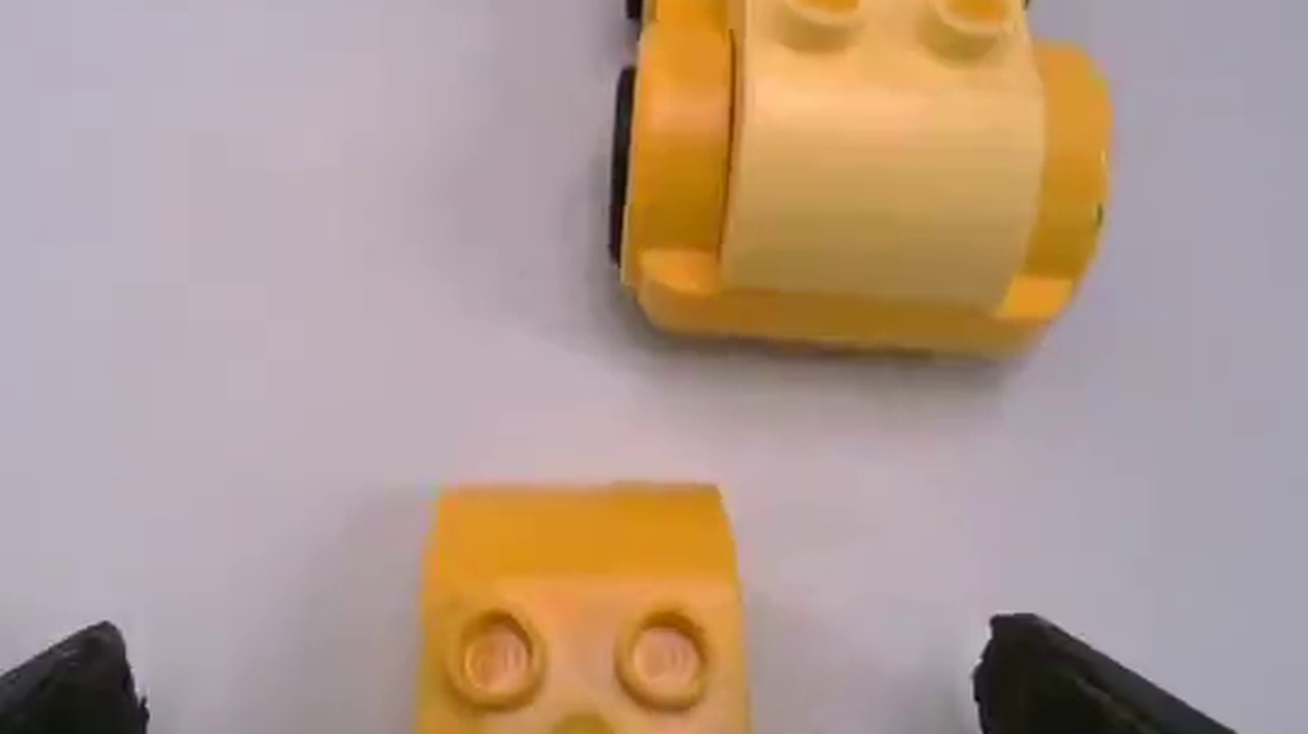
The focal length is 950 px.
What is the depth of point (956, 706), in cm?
10.8
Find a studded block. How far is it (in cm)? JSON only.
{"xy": [585, 711], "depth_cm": 8.7}
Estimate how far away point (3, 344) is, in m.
0.135
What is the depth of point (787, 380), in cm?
12.9
